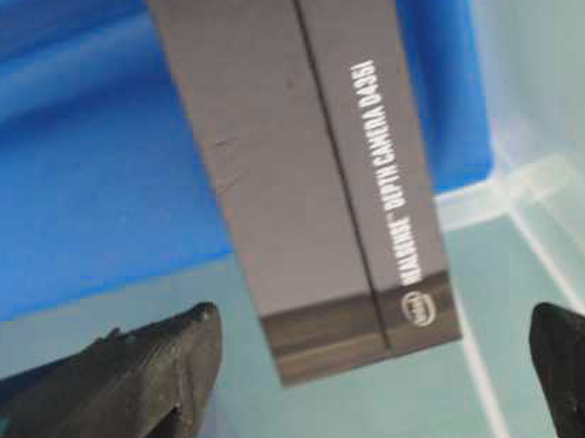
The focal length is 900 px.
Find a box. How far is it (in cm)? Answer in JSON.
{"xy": [305, 145], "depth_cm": 21.5}
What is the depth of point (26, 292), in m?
0.32
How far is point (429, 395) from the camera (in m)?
0.26
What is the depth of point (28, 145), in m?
0.30
